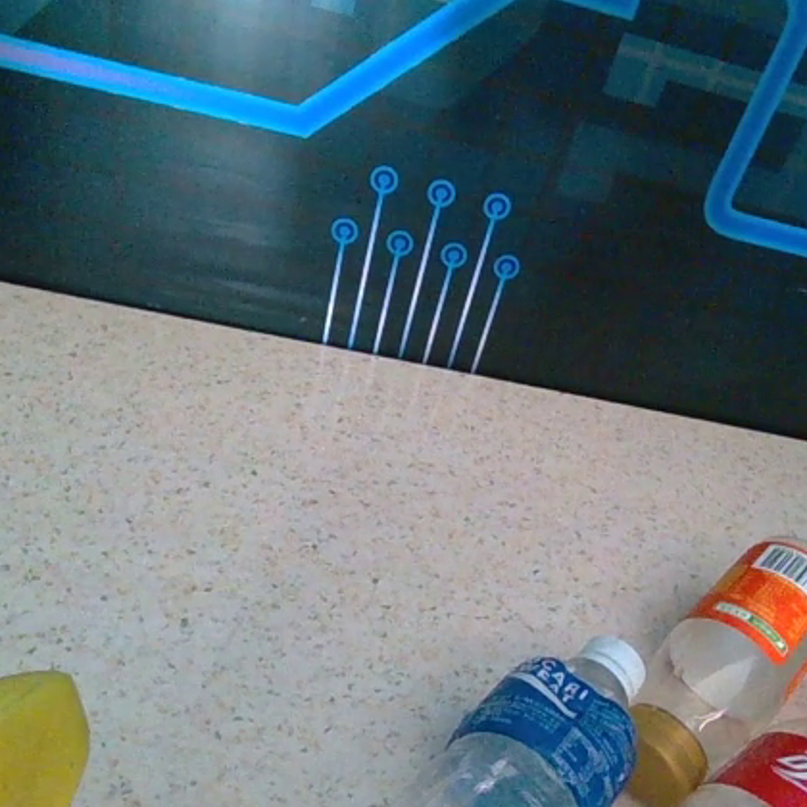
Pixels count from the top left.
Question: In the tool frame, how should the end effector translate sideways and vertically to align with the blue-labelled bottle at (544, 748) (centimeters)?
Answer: 3.3 cm to the right; 14.3 cm down.

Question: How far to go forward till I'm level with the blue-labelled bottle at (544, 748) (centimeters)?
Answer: 11.8 cm.

